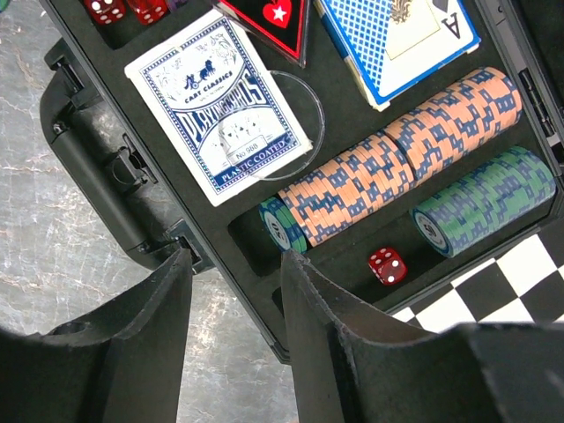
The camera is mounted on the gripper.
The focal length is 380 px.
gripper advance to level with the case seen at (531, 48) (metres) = 0.12
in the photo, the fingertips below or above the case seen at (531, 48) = below
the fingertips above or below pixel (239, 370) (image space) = above
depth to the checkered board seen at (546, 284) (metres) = 0.30
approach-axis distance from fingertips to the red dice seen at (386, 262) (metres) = 0.05
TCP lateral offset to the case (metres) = 0.17 right
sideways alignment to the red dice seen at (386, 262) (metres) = 0.09 right
